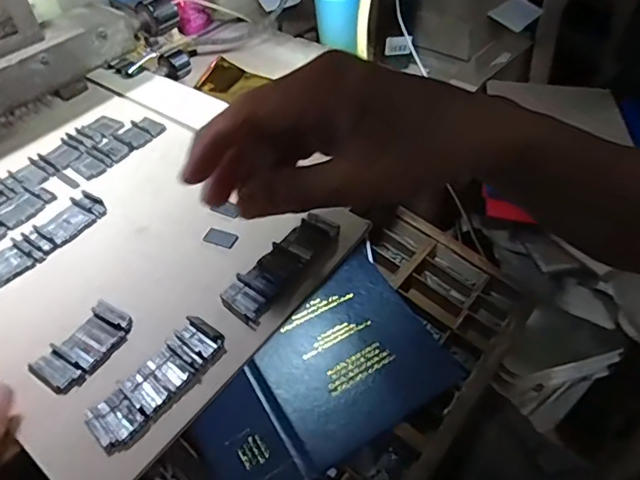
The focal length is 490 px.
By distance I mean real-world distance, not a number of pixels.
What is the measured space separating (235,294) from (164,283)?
45 mm

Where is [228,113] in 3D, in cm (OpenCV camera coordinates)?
(-4.2, -5.8, 22.1)

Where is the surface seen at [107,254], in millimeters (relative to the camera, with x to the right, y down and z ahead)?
(-131, 9, 300)

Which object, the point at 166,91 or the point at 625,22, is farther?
the point at 625,22

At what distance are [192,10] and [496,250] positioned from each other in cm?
61.7

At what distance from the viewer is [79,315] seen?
0.879ft

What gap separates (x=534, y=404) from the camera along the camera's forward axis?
92.2 centimetres

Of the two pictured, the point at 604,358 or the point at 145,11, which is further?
the point at 604,358

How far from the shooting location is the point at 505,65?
3.001 ft

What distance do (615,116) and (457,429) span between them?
25.45 inches

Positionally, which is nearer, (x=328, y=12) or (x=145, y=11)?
(x=145, y=11)

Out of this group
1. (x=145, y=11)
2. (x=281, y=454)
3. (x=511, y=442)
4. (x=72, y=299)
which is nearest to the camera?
(x=72, y=299)

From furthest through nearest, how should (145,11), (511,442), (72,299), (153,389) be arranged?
(511,442) → (145,11) → (72,299) → (153,389)

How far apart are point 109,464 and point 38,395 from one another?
5.4 centimetres

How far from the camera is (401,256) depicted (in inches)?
28.23

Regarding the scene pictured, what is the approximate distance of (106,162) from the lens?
0.359 m

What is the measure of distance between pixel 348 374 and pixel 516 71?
679mm

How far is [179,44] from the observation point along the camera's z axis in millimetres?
700

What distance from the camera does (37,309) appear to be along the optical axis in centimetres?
27.3

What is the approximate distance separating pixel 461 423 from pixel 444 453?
0.123 feet

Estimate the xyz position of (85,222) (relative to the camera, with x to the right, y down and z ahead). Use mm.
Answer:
(-153, -12, 317)

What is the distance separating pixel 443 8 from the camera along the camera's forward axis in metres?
0.820

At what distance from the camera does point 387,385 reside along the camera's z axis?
57.8 cm
